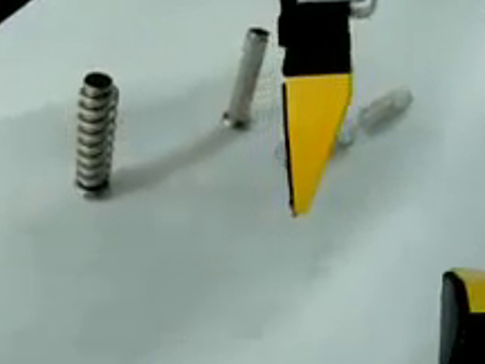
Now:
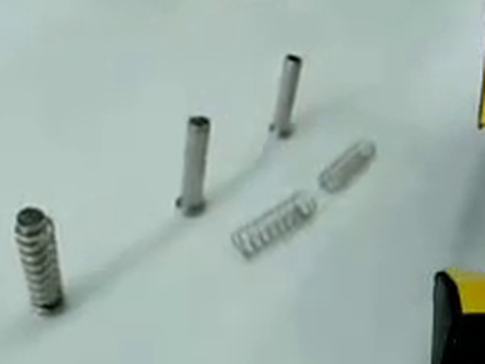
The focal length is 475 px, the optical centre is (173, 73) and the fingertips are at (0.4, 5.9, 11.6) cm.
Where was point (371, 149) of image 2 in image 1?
[408, 99]
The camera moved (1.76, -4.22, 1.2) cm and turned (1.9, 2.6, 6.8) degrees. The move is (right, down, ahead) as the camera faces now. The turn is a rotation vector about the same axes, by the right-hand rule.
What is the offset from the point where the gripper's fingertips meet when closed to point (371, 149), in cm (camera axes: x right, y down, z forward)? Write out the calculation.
Same point in image 1: (408, 99)
Lens distortion: too large to triangulate
Depth by eye ~ 29.9 cm
Right of the camera ~ 13.4 cm
Down from the camera ~ 5.2 cm
From the fingertips = (right, down, depth) - fingertips = (13.4, 5.2, 29.9) - (0.4, 5.9, 11.6) = (13.0, -0.7, 18.3) cm
Is that point where the fingertips would close? no
